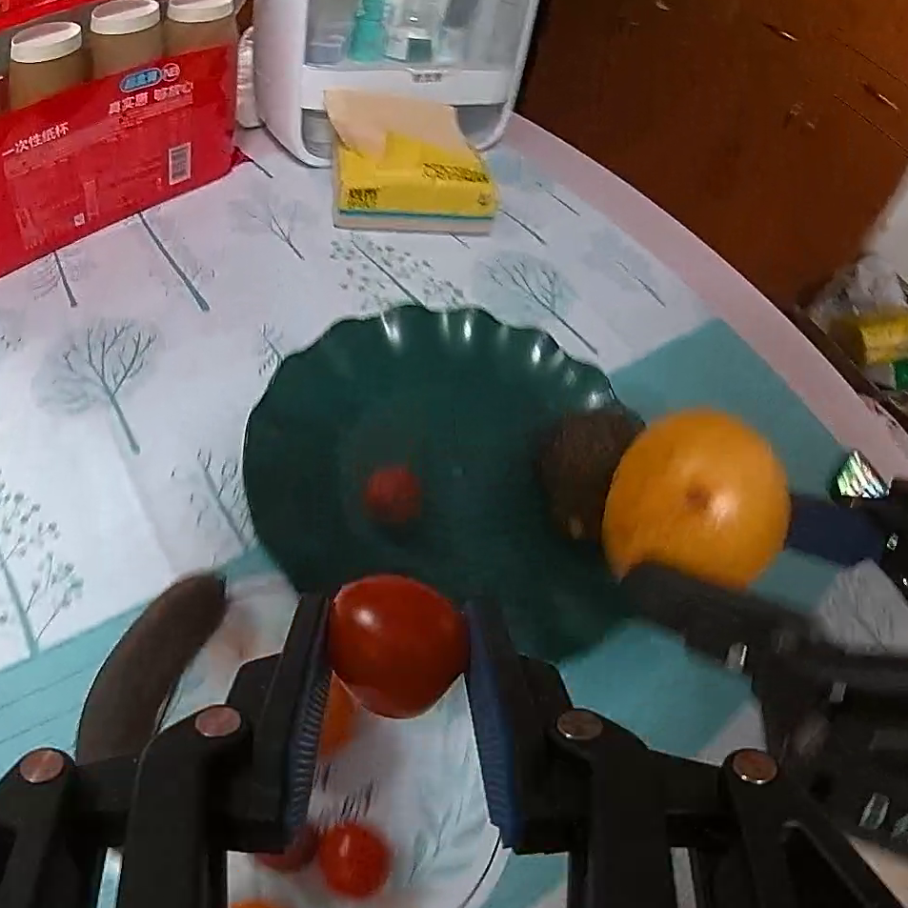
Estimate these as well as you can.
### is the tomato at pixel <399, 647> thinner than 6.7 cm across
Answer yes or no.
Yes

### For the tomato at pixel <399, 647> and the yellow tissue pack at pixel <404, 166>, whose distance to the camera is larger?
The yellow tissue pack

